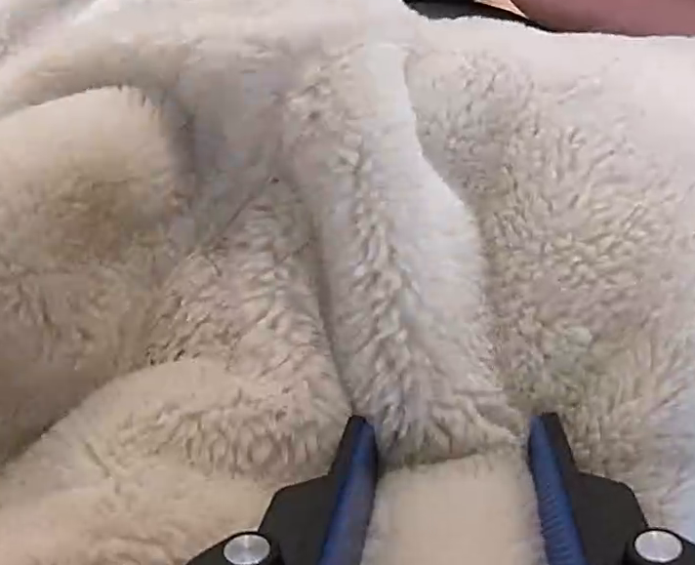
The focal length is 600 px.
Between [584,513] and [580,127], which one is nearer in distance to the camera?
[584,513]

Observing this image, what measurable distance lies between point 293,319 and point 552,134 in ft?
0.209

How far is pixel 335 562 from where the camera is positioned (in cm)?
7.5

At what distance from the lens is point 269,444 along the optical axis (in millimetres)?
103

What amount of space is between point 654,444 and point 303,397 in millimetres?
62

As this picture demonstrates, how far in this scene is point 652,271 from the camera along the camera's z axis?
0.316 feet

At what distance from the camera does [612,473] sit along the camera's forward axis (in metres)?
0.089

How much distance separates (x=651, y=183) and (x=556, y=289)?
2.9 centimetres

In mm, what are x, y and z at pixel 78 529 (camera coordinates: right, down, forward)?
(-47, 41, 89)

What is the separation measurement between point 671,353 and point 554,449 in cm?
2.6

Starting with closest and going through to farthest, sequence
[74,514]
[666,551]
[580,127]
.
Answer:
1. [666,551]
2. [74,514]
3. [580,127]

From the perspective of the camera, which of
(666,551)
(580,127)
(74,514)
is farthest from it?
(580,127)

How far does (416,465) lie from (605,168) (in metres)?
0.067

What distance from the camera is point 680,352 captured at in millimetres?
89

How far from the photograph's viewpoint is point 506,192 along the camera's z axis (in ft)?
0.377

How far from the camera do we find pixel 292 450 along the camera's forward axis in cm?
10.3

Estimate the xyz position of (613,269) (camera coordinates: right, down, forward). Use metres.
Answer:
(0.047, -0.002, 0.099)

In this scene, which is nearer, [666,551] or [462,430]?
[666,551]

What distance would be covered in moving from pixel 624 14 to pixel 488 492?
23.4cm

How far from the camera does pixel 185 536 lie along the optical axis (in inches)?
3.51

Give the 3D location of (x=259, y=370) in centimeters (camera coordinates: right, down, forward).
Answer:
(-1.7, 1.6, 11.0)

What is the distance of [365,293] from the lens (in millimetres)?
109

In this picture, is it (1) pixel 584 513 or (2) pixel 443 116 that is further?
(2) pixel 443 116
